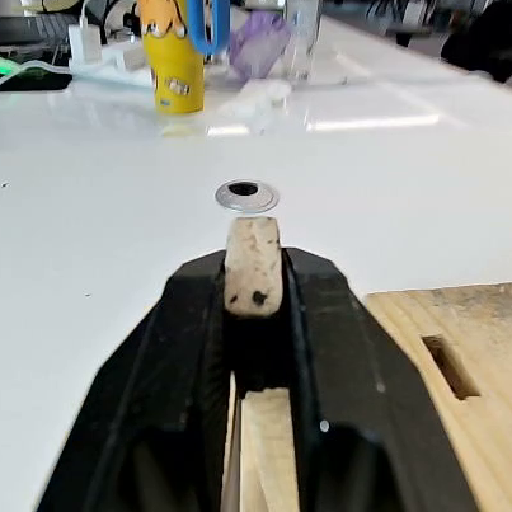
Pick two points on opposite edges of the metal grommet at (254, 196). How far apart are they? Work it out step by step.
Physical size ≈ 5.1 cm
Edge pixels: (216, 196), (277, 196)
Size in pixels = 277 − 216 = 61 px
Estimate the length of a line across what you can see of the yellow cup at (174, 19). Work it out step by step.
Physical size ≈ 9.5 cm
Edge pixels: (141, 23), (229, 14)
Size in pixels = √((229 − 141)² + (23 − 14)²) = 88 px
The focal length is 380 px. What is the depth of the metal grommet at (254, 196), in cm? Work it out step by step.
Distance = focal length × physical size / size in pixels = 380 × 5.1 / 61 = 31.8 cm
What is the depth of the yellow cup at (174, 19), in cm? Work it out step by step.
Distance = focal length × physical size / size in pixels = 380 × 9.5 / 88 = 41.0 cm
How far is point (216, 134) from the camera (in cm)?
42.3
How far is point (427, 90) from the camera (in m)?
0.55
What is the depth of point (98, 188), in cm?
32.5
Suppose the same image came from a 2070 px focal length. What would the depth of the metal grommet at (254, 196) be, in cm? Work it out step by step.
Distance = focal length × physical size / size in pixels = 2070 × 5.1 / 61 = 173.1 cm
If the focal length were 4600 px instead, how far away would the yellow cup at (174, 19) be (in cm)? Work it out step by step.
Distance = focal length × physical size / size in pixels = 4600 × 9.5 / 88 = 496.6 cm
